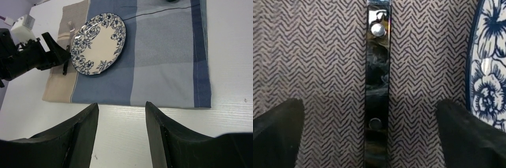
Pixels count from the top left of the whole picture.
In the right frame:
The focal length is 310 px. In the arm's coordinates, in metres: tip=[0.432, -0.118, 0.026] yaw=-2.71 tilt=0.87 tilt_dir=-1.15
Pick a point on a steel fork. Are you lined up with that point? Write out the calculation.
Steel fork: pixel (377, 74)
Where the gripper would land if lowered straight down: (369, 103)
Offset right in the image ≈ 0.004 m
Offset up in the image ≈ 0.014 m
Image right, in the arm's axes = (cos(yaw), sin(yaw)) = (cos(-2.71), sin(-2.71)) = (-0.908, -0.418)
Image up, in the arm's axes = (-sin(yaw), cos(yaw)) = (0.418, -0.908)
Move = offset right × image right + offset up × image up = 0.004 × (-0.908, -0.418) + 0.014 × (0.418, -0.908) = (0.002, -0.014) m
New position = tip + move = (0.432, -0.118) + (0.002, -0.014) = (0.434, -0.132) m
Distance to move = √(0.002² + (-0.014)²) = 0.014 m
Lined up (within 0.02 m)? 0.014 < 0.02, so yes
